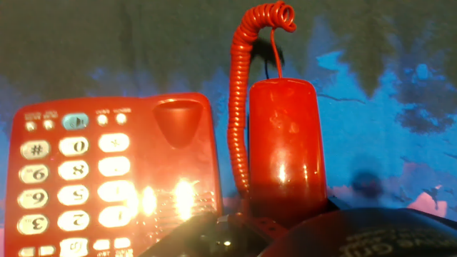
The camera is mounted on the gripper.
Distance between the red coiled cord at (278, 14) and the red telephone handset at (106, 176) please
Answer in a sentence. Taking depth into account, the red coiled cord at (278, 14) and the red telephone handset at (106, 176) are 0.175 meters apart.
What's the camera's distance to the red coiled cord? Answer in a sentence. Judging by eye, the red coiled cord is 0.222 meters from the camera.
